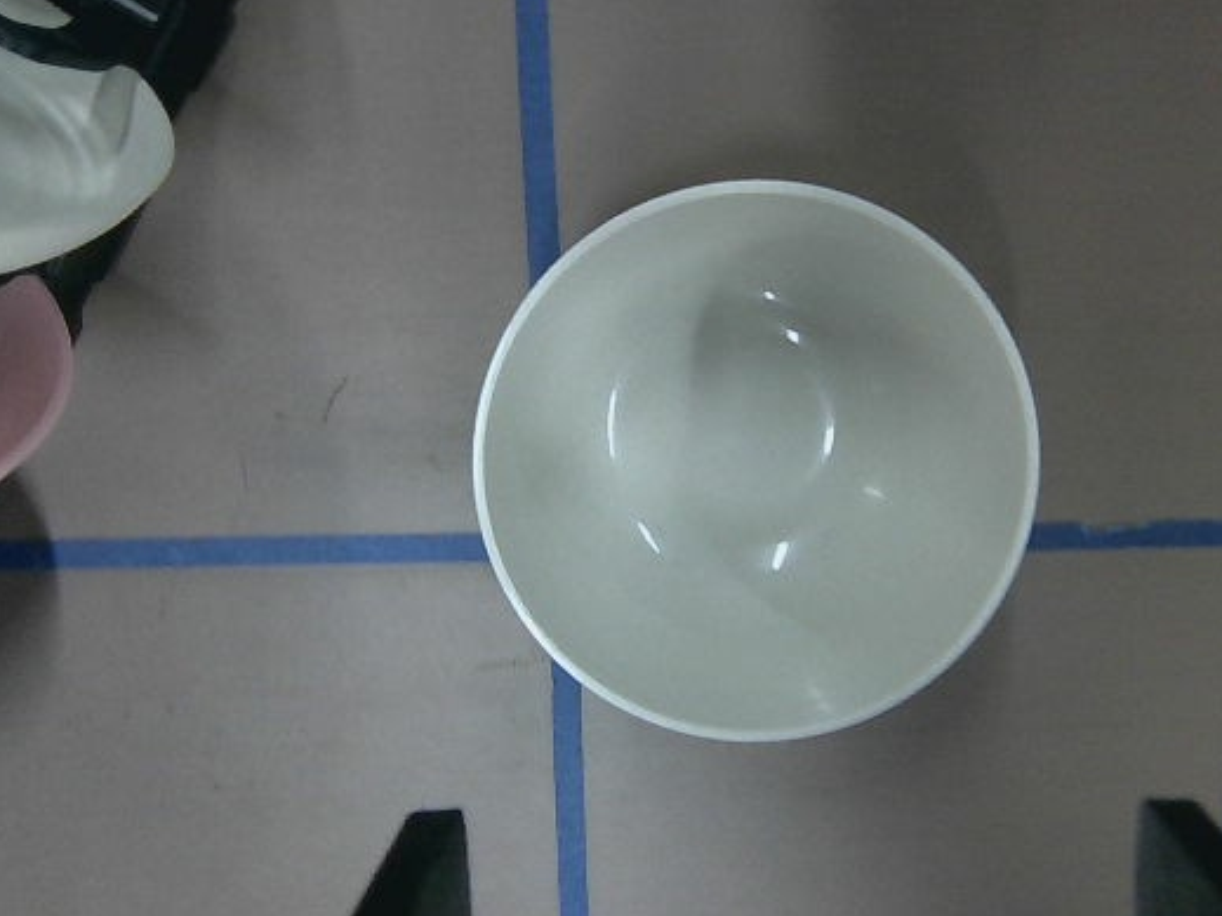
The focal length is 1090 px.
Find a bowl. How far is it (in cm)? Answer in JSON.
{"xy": [759, 429], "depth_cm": 36.1}
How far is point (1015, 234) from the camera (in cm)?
35.1
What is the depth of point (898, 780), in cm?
38.7
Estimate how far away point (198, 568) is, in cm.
35.8
